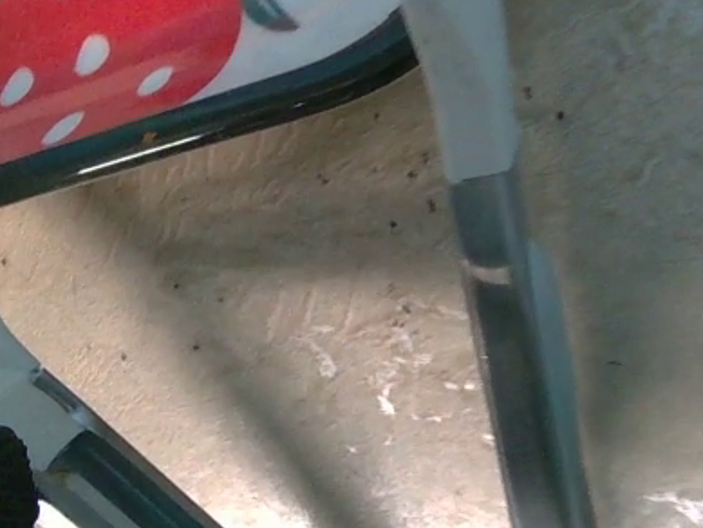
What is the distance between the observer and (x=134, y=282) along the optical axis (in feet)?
0.440

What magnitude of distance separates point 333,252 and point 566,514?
0.055 metres

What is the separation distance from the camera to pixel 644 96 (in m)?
0.106

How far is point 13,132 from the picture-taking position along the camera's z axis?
0.122 metres

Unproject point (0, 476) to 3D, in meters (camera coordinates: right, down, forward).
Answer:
(-0.045, 0.027, 0.092)

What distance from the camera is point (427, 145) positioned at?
0.380 feet

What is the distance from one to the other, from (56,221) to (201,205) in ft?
0.101

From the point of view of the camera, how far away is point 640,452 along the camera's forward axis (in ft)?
0.383

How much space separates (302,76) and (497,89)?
0.037 m

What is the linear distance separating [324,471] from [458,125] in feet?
0.260

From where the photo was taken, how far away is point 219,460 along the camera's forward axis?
0.137 meters

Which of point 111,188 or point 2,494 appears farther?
point 111,188

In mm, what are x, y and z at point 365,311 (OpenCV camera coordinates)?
(3, 8, 124)

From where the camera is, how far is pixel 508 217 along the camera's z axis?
7.9 centimetres

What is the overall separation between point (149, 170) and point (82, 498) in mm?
56

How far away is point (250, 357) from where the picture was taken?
131 mm

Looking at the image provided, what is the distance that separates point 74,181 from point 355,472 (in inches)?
2.76

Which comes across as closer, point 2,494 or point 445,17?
point 445,17

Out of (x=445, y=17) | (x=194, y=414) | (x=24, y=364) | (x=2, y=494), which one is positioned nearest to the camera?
(x=445, y=17)

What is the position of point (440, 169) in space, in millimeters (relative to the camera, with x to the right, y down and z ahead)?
(15, -16, 116)

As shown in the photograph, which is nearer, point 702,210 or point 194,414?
point 702,210

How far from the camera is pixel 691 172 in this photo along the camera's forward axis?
10.7 cm

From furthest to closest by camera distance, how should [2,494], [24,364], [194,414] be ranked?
[194,414] > [24,364] > [2,494]
